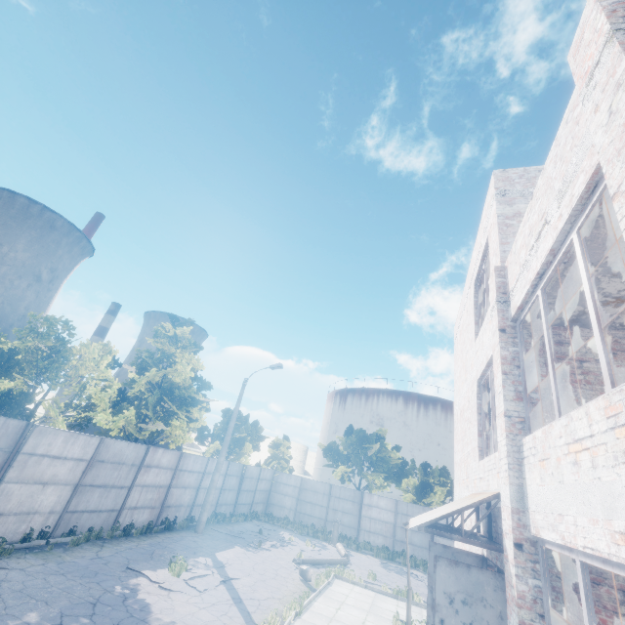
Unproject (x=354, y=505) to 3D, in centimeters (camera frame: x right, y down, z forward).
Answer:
(372, 1689, 2736)

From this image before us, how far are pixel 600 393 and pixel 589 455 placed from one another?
363 cm

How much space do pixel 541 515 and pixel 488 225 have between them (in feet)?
23.6

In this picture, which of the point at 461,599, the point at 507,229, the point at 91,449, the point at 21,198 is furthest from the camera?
the point at 21,198

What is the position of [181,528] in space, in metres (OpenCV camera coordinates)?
(-7.32, 12.05, 17.41)

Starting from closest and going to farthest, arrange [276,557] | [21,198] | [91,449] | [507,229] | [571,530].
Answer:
1. [571,530]
2. [507,229]
3. [91,449]
4. [276,557]
5. [21,198]

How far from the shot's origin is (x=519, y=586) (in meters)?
4.35

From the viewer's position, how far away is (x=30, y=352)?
1719 centimetres

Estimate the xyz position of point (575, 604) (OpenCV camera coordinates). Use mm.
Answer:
(3481, 3855, 4133)

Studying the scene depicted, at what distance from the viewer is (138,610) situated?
334 inches

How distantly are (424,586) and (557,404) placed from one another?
776 inches

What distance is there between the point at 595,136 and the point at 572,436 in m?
3.04

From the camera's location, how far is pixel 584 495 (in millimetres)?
3129

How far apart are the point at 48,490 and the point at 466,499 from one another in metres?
14.2

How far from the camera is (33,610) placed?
7465 mm

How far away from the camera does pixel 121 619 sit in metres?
7.93

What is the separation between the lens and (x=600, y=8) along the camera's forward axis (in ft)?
9.62

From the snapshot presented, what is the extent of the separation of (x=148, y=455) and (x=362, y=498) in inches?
762

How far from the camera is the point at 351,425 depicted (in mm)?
32281

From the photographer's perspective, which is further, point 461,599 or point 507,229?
point 507,229

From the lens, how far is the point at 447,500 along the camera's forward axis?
7912 centimetres

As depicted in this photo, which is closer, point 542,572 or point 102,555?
point 542,572
